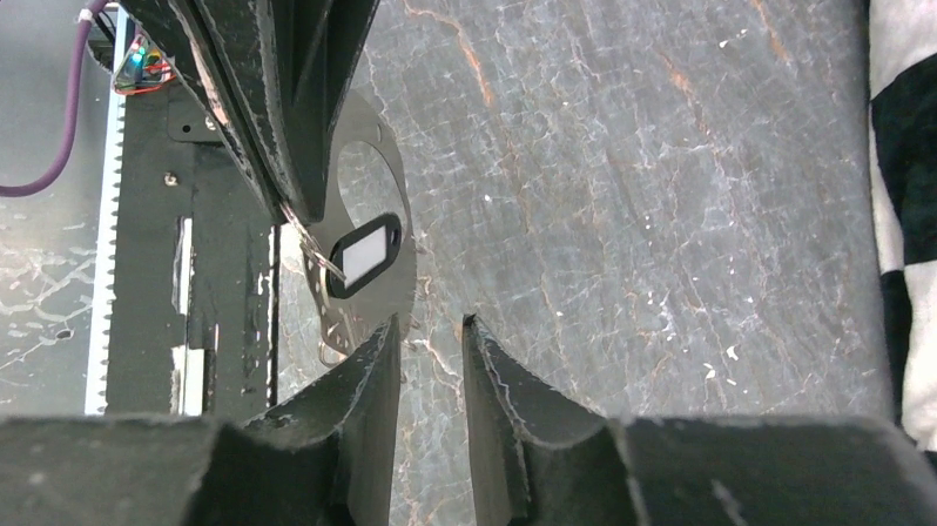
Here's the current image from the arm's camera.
Question: Find the left/right offset of the thin metal strip at (115, 123) relative to the tips of the gripper. Answer in mm.
Answer: 244 to the left

Question: If the end effector travels 100 mm straight along where it's pointed, does it stop short of the thin metal strip at (115, 123)? Write 1 for yes and 0 for no.
Answer: 1

